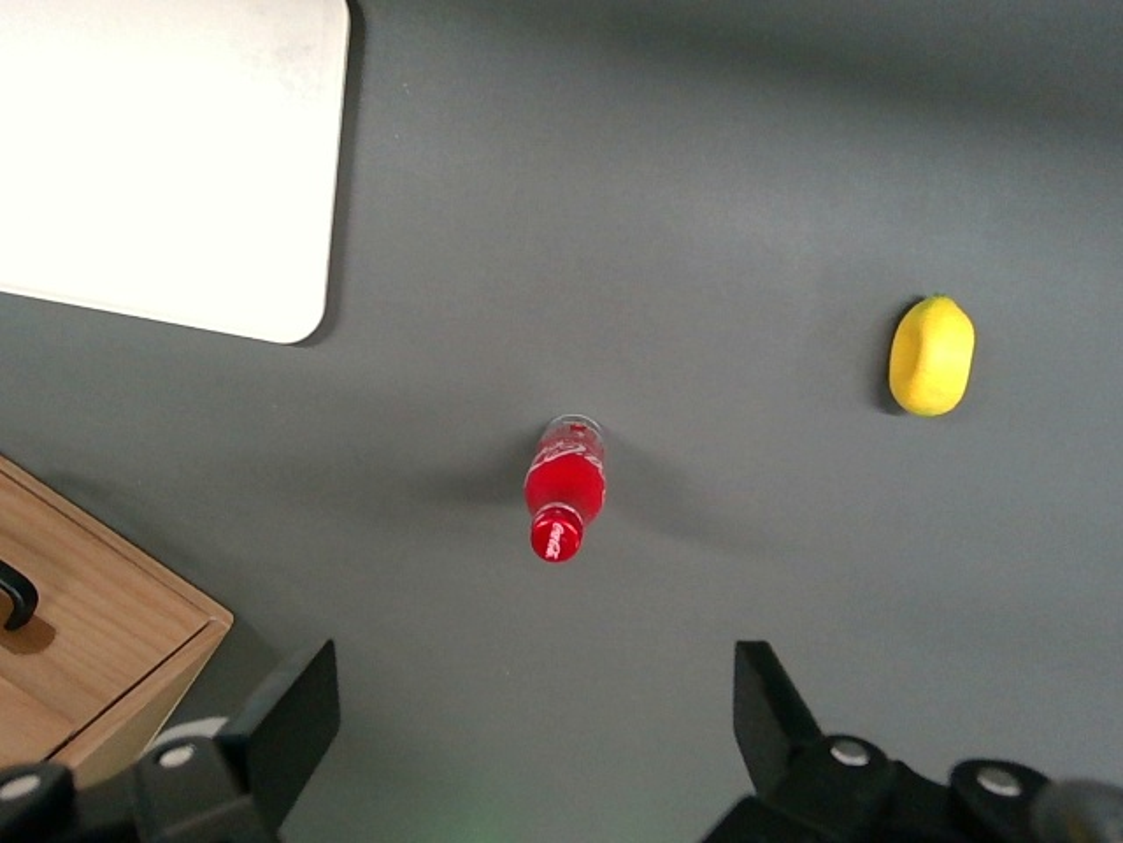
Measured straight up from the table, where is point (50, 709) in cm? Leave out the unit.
16.9
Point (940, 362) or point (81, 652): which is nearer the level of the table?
point (940, 362)
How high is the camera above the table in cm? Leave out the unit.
52.3
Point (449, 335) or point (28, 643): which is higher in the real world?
point (28, 643)
